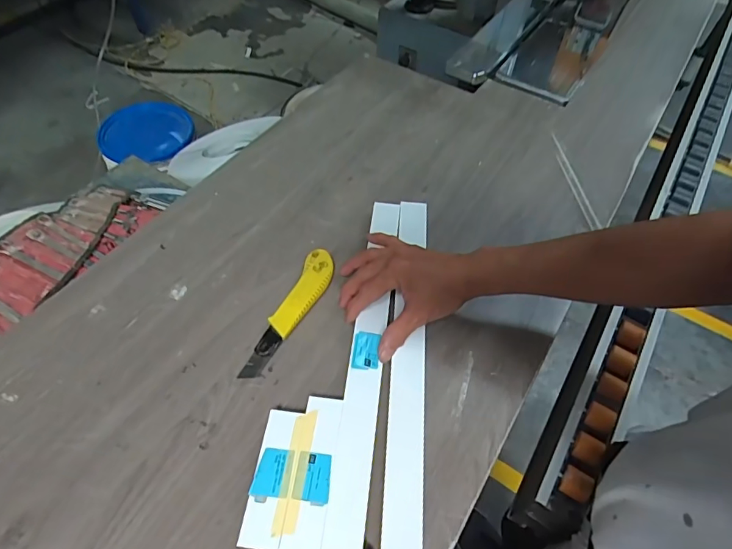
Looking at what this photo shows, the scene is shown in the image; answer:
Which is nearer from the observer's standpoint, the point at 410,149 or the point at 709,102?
the point at 410,149

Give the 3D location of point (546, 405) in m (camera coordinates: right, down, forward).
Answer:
(0.549, 0.399, 1.385)

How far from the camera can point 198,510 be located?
40.2cm

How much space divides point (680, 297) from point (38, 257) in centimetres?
93.0

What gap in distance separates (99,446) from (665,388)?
5.213 ft

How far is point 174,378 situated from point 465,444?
300 mm

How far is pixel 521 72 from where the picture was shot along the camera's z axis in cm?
117.3

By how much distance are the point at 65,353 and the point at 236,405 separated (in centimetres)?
19.3

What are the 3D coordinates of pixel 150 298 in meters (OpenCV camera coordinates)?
(-0.248, 0.028, 0.525)

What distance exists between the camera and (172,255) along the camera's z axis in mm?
559

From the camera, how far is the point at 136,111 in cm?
150.9

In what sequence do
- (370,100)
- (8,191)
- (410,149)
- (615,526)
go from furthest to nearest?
(8,191) → (370,100) → (410,149) → (615,526)

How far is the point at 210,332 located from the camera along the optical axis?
0.51m

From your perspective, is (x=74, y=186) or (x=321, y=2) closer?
(x=74, y=186)

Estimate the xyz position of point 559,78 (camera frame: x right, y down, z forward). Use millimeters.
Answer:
(504, -511, 1187)

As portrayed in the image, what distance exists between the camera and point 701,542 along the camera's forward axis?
0.25m

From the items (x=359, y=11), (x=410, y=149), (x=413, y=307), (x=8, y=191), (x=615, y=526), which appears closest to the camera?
(x=615, y=526)

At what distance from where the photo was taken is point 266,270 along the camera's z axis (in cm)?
55.4

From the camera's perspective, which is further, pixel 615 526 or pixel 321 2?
pixel 321 2

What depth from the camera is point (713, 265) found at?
378 millimetres

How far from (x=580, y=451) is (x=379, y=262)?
0.901 feet

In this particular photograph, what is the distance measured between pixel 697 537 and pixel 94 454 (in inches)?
18.55

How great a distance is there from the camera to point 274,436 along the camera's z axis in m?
0.42
